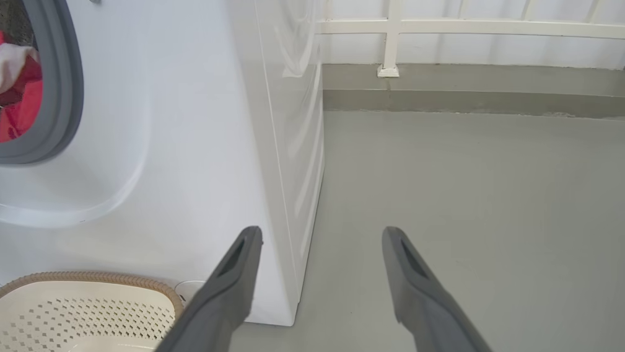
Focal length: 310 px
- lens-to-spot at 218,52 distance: 8.0 inches
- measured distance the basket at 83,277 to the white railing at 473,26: 45.7 inches
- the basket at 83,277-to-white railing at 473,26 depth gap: 23.6 inches
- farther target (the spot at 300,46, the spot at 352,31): The spot at 352,31
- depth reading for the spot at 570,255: 21.1 inches
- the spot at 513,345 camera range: 16.2 inches
